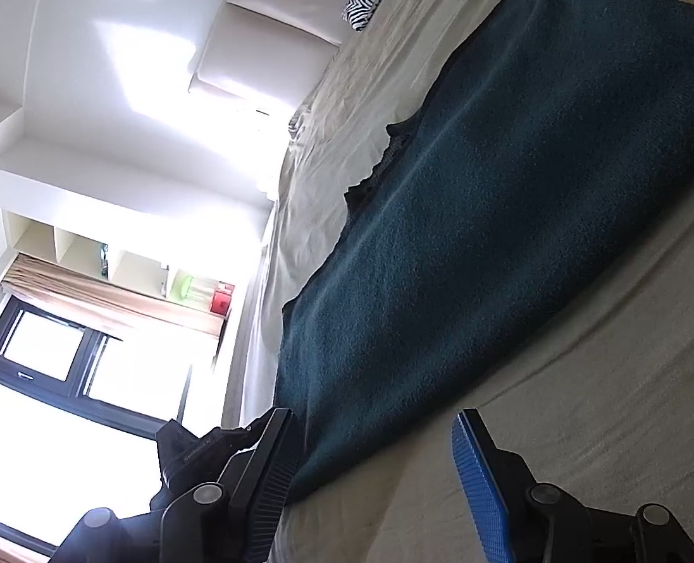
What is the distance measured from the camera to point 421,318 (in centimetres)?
23.3

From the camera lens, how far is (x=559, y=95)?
0.163m

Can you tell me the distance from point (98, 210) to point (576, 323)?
7.738ft

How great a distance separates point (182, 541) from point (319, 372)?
319 mm

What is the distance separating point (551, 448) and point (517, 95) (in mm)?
194

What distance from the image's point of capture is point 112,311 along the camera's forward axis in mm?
2224

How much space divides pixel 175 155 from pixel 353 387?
2245 mm

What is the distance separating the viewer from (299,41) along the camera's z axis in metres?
1.493

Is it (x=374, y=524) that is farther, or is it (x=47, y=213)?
(x=47, y=213)

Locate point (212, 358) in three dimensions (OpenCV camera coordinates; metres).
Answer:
(-0.895, 0.496, 2.454)

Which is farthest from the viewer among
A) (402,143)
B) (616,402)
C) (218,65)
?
(218,65)

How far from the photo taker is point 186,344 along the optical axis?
2.395m

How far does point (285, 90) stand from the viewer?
5.503 ft

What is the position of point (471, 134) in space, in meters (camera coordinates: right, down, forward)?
(0.081, -0.100, 0.240)

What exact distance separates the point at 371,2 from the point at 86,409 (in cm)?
256.7

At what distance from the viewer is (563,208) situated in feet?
0.479

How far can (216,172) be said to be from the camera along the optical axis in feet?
7.198

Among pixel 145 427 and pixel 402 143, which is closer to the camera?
pixel 402 143

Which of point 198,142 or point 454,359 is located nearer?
point 454,359

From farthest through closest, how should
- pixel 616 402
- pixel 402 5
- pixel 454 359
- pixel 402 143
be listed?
pixel 402 5 → pixel 402 143 → pixel 454 359 → pixel 616 402

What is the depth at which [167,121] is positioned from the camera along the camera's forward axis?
75.86 inches

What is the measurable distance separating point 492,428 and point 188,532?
0.138 metres

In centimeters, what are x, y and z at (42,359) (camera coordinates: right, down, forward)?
(-204.0, 45.3, 197.3)
